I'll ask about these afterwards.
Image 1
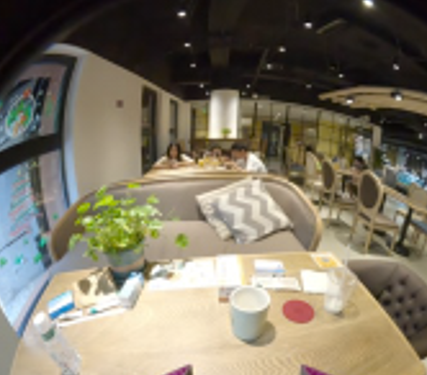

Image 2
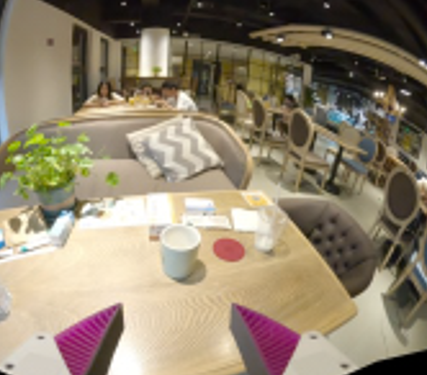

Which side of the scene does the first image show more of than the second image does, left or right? left
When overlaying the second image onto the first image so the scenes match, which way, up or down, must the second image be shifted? down
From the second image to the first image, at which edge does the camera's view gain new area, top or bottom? top
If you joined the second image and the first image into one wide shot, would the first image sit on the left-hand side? yes
